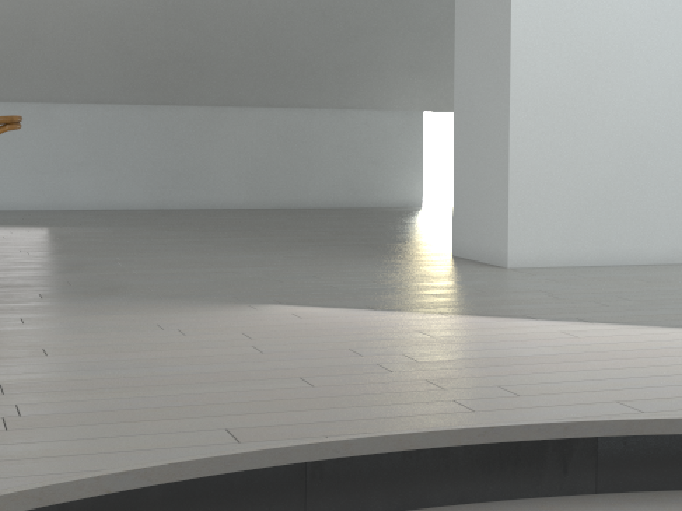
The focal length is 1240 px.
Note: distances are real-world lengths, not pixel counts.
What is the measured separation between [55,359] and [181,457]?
3.95ft

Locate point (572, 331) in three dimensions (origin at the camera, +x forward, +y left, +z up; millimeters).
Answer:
(4314, -799, -259)

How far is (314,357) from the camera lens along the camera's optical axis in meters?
3.76

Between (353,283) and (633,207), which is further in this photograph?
(633,207)

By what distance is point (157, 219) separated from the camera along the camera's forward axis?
9.66m

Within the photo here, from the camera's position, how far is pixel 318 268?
6.25 metres

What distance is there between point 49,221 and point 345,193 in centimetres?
311

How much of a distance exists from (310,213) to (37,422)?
7.69 meters

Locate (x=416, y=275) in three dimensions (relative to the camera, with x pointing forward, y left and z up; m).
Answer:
(5.98, -0.36, -0.09)

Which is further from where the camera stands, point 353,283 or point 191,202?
point 191,202

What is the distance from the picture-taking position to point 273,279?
5753 millimetres

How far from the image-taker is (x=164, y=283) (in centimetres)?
555

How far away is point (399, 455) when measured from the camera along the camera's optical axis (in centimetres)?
283

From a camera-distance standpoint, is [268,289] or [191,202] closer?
[268,289]

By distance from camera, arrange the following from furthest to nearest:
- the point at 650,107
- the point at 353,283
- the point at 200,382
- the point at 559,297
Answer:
1. the point at 650,107
2. the point at 353,283
3. the point at 559,297
4. the point at 200,382

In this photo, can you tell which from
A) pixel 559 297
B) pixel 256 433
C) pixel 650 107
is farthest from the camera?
pixel 650 107

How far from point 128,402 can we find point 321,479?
0.62 meters

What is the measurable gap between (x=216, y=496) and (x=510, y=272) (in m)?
3.71

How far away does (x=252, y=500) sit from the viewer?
267 centimetres

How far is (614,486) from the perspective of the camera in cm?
299

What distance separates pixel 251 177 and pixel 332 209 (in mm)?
784

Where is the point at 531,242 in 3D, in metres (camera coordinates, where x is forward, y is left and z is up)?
(6.37, -0.98, 0.07)

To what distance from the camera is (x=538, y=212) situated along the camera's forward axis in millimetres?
6365
